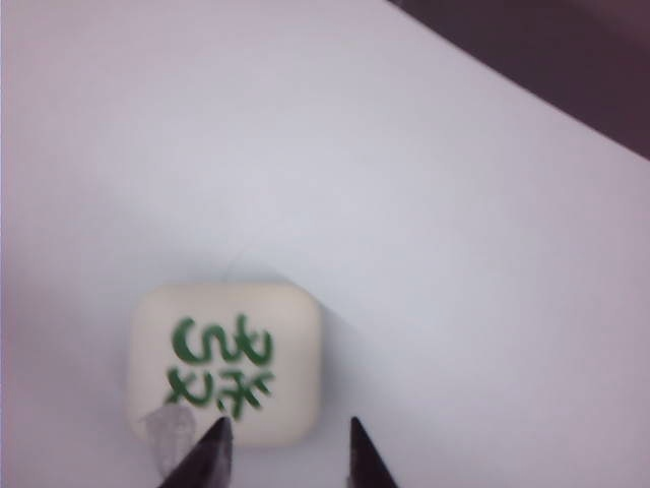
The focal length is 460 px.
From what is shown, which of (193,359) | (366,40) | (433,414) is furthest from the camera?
(366,40)

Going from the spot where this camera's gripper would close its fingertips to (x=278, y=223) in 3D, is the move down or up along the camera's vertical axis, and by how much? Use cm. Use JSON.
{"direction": "up", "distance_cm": 5.0}

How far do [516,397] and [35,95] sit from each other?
0.380 meters

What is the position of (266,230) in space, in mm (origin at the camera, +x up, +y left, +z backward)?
(8, 43, -310)

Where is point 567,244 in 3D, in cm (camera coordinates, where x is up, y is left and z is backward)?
(-0.1, -16.2, -31.8)

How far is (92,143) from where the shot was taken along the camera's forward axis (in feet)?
1.031

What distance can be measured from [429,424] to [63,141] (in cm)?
30.5

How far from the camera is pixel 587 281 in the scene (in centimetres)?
31.4

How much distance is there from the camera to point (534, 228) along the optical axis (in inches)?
12.55

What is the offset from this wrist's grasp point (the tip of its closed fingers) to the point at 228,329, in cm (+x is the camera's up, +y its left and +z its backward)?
(-0.7, 4.3, -13.7)

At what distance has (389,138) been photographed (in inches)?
12.79

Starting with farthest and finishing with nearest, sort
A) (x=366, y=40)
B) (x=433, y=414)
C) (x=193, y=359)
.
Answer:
(x=366, y=40)
(x=433, y=414)
(x=193, y=359)

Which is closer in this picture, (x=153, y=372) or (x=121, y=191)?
(x=153, y=372)

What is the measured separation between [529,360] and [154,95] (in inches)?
12.21

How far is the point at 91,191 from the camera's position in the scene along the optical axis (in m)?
0.309

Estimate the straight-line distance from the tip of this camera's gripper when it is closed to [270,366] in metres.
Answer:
0.140

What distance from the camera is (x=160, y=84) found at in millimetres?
324

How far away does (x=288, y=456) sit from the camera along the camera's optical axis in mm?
287

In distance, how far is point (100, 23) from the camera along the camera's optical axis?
0.329 metres

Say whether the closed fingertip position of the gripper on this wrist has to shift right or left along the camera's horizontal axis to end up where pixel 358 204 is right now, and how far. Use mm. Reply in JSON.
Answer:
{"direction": "right", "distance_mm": 28}

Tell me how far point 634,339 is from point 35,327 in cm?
38.9

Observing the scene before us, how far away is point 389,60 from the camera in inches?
13.15

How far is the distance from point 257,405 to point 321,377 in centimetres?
7.4

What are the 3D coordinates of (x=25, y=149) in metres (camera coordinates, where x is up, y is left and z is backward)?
(0.062, 0.205, -0.311)

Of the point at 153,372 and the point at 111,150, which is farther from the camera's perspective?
the point at 111,150

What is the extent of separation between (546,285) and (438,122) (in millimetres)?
134

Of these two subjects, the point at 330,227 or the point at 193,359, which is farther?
the point at 330,227
